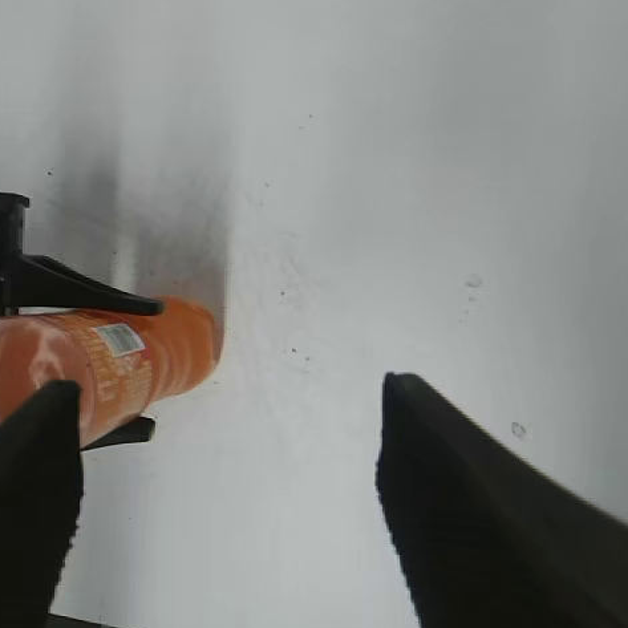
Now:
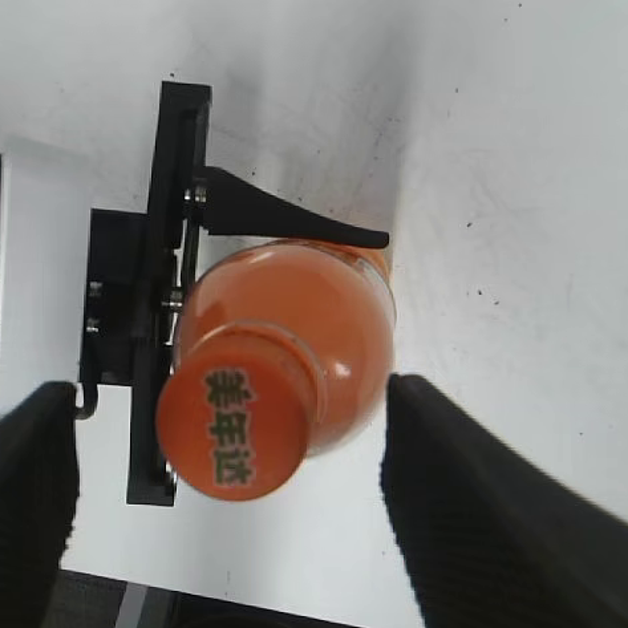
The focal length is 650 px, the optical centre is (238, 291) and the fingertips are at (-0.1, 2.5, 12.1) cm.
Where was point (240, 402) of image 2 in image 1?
out of view
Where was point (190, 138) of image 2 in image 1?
[5, 233]
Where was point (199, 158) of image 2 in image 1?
[14, 248]
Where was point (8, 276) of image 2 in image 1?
out of view
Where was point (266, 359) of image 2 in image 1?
out of view
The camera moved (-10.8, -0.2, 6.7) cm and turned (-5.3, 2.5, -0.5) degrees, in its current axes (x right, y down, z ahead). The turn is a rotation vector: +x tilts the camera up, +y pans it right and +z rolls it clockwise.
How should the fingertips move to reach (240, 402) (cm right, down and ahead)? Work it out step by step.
Same point in image 1: out of view, so can't triangulate
Depth by eye ≈ 11.7 cm
Right of the camera = (x - centre x) * depth / focal length = (240 - 238) * 11.7 / 650 = 0.0 cm
Down from the camera = (y - centre y) * depth / focal length = (402 - 291) * 11.7 / 650 = 2.0 cm
Offset = (right, down, depth) - fingertips = (0.0, 2.0, 11.7) - (-0.1, 2.5, 12.1) = (0.1, -0.5, -0.4) cm
Between the fingers? yes
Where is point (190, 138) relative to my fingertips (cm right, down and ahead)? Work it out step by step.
Same point in image 1: (5, 233)
Lens distortion: small
Corrected for the turn = (5, 233) rotated by (5.3, -2.5, 0.5) degrees = (-30, 168)
Parallax in x = -30 - 190 = -220 px
Pixels from centre = -30 - 238 = -268 px
Depth = (focal length * move right - pixels from centre * move ahead) / parallax = (650 * (-10.8) - (-268) * 6.7) / (-220) = (-7020 - (-1795.6)) / (-220) = -5224.4 / (-220) = 23.7 cm
Right of the camera = (x - centre x) * depth / focal length = (190 - 238) * 23.7 / 650 = -1.8 cm
Down from the camera = (y - centre y) * depth / focal length = (138 - 291) * 23.7 / 650 = -5.6 cm
Offset = (right, down, depth) - fingertips = (-1.8, -5.6, 23.7) - (-0.1, 2.5, 12.1) = (-1.7, -8.1, 11.6) cm
Between the fingers? no
